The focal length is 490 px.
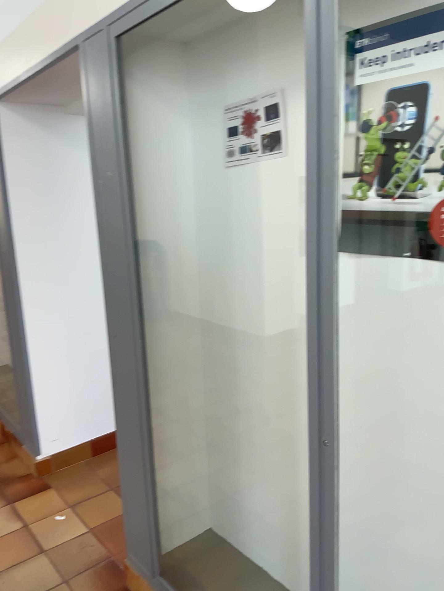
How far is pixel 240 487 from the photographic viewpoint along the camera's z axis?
79.1 inches

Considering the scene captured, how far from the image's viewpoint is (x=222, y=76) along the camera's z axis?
1.71 m

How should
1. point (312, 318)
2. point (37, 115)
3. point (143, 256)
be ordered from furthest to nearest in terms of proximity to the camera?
point (37, 115), point (143, 256), point (312, 318)

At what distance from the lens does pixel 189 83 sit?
6.10ft

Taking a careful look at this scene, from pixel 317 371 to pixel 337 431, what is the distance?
176 millimetres

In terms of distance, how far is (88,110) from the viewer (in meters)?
1.64

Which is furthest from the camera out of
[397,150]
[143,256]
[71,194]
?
[71,194]

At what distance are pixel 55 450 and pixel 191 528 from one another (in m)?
1.23

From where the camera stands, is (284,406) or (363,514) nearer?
(363,514)

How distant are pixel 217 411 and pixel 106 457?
141cm

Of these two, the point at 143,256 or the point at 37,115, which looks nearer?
the point at 143,256

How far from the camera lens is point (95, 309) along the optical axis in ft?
10.3

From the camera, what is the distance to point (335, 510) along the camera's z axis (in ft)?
5.06

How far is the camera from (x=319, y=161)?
3.17 ft

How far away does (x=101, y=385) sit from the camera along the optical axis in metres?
3.20

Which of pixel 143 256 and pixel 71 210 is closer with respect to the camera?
pixel 143 256

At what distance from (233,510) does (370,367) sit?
103cm

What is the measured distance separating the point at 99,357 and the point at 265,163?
202 centimetres

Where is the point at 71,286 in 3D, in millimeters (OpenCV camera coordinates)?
(-917, -17, 3021)

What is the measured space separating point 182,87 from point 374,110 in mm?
861

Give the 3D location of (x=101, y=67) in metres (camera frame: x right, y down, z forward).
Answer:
(-0.38, -0.70, 1.56)

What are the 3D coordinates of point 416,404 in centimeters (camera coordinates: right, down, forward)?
(52, 31, 131)

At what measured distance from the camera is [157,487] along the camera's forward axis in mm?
2090
